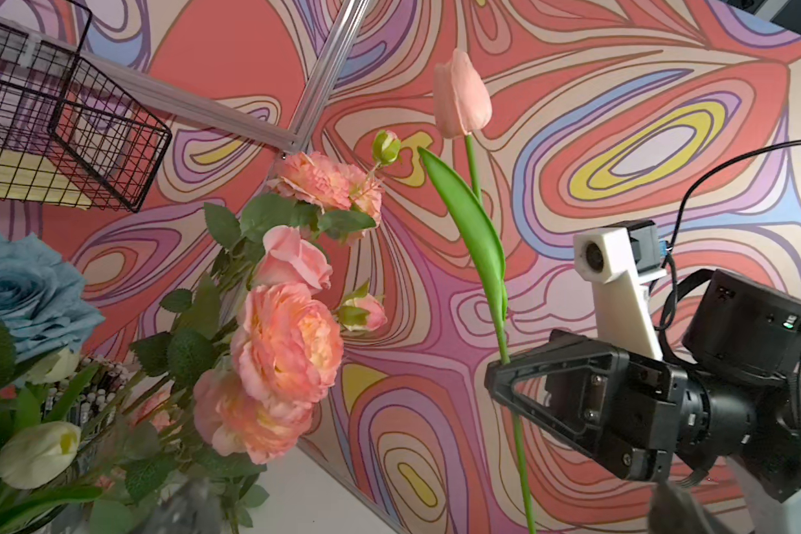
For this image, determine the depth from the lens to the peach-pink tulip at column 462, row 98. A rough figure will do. Looks like 25cm.
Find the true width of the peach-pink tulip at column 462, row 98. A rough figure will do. Just about 3cm.
